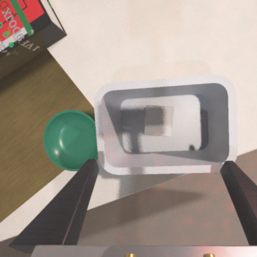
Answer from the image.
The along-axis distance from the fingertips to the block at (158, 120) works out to 6 cm.
